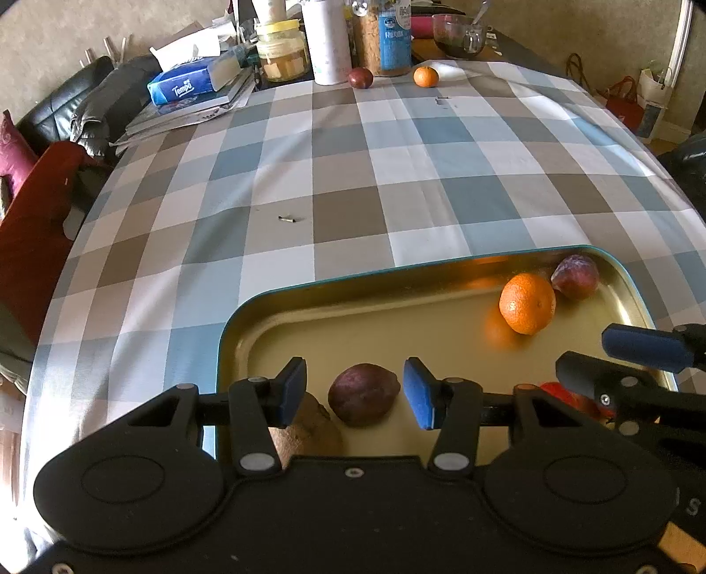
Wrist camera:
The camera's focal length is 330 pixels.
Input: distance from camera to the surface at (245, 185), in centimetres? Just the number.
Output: 33.3
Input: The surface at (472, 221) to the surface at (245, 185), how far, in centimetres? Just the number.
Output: 23.6
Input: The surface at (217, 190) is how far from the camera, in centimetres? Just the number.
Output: 33.6
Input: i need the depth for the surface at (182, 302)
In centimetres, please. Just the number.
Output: 25.8
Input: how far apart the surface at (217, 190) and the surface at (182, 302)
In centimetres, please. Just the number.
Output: 14.5
